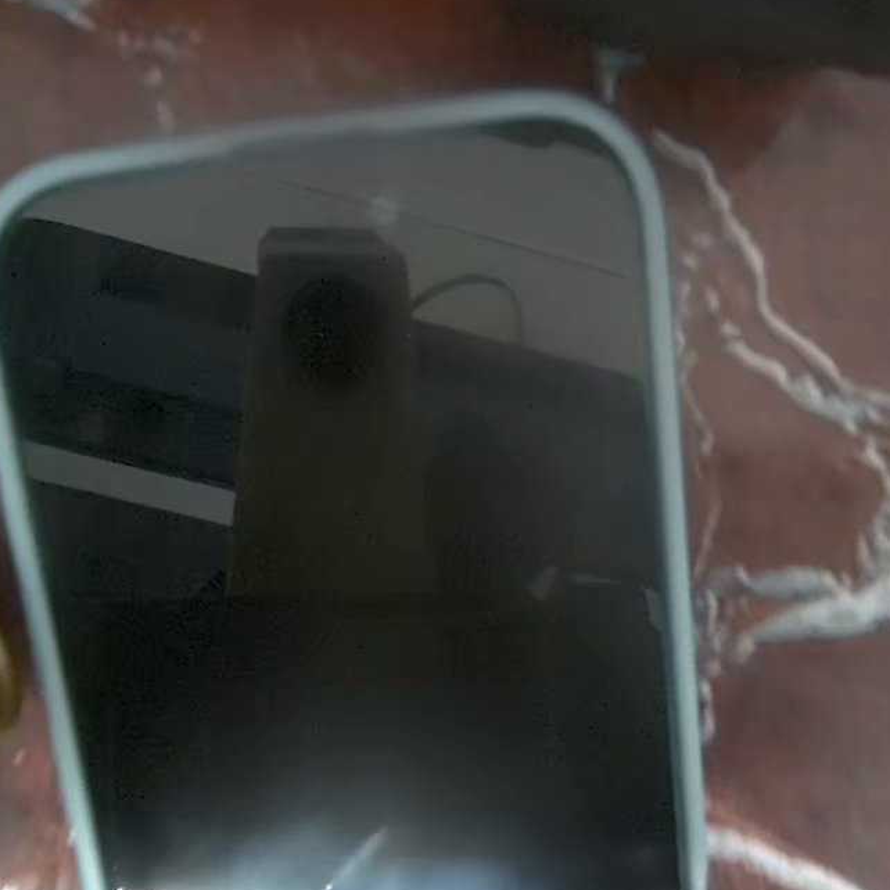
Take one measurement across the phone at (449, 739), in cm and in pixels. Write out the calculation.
Real size ~ 7.4 cm
Edges: (66, 792), (695, 706)
Size in pixels = sqrt((695 - 66)**2 + (792 - 706)**2) = 635 px
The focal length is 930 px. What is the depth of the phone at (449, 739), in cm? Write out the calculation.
Depth = focal length * real size / size in pixels = 930 * 7.4 / 635 = 10.8 cm
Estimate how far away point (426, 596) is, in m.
0.108
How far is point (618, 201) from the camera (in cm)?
10.1
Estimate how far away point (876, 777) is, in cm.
12.6
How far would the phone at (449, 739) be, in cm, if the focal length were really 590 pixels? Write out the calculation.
Depth = focal length * real size / size in pixels = 590 * 7.4 / 635 = 6.9 cm
